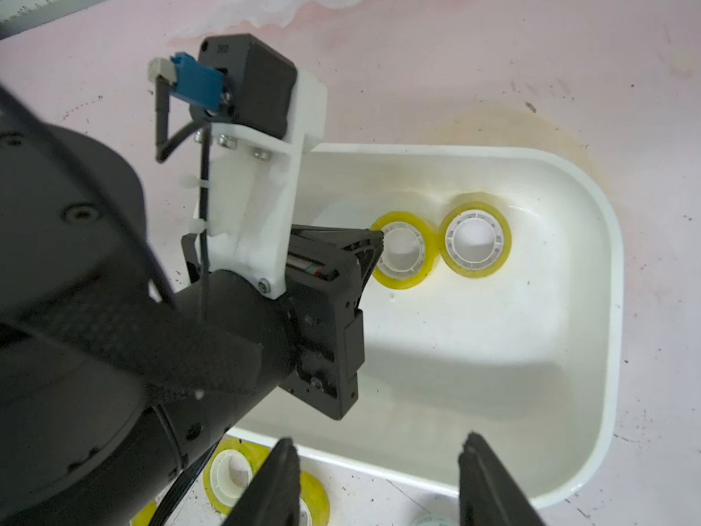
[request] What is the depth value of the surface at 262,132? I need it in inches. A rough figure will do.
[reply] 6 inches
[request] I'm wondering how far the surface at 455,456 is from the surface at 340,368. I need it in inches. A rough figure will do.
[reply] 5 inches
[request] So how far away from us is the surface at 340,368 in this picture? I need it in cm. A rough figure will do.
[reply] 17 centimeters
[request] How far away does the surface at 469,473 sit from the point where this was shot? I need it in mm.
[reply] 88 millimeters
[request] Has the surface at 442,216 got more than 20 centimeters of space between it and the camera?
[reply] Yes
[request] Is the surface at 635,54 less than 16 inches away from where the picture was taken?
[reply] Yes
